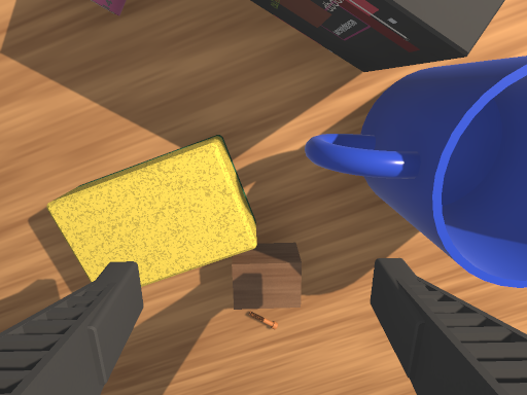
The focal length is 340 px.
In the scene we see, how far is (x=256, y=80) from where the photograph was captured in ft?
0.575

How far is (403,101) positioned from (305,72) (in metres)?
0.053

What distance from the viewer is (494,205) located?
17.3 cm

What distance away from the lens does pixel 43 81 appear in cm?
17.2

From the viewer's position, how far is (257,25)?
16.8cm

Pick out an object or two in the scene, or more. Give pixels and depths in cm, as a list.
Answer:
- block (268, 277): 18.2 cm
- bolt (264, 320): 21.6 cm
- mug (473, 168): 18.9 cm
- sponge (160, 214): 16.1 cm

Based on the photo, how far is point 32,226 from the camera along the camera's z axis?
0.643 feet

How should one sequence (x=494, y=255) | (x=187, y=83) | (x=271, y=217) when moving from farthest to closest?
(x=271, y=217) → (x=187, y=83) → (x=494, y=255)

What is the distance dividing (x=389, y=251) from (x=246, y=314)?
99 mm

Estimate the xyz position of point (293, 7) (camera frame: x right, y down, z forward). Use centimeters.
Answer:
(1.2, -7.6, 13.5)

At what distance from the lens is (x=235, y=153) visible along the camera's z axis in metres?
0.187

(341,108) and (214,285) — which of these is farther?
(214,285)

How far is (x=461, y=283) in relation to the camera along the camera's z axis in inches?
8.54

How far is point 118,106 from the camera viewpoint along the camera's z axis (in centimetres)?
17.7

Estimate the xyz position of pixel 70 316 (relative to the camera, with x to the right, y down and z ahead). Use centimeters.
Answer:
(-5.1, 3.1, 8.9)

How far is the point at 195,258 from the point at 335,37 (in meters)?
0.120

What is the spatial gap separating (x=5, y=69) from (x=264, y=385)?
0.802 ft

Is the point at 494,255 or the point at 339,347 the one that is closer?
the point at 494,255
